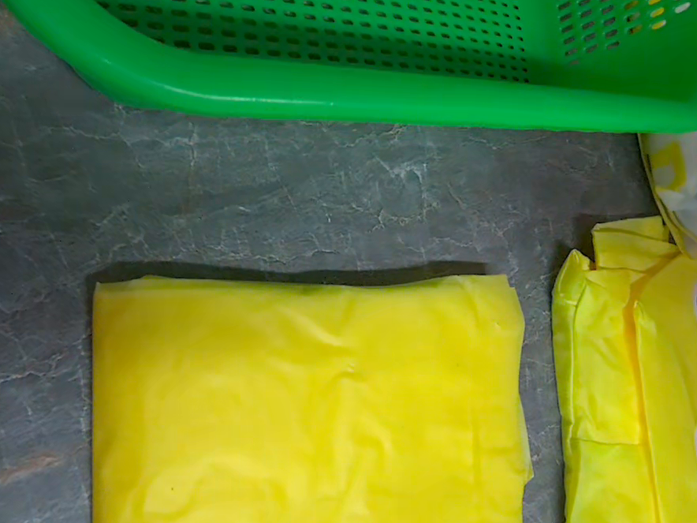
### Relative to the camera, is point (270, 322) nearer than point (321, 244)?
yes

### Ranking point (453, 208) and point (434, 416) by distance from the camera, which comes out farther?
point (453, 208)

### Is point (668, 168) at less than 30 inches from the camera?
yes

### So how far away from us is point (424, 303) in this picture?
11.4 inches

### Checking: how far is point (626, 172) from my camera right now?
17.1 inches

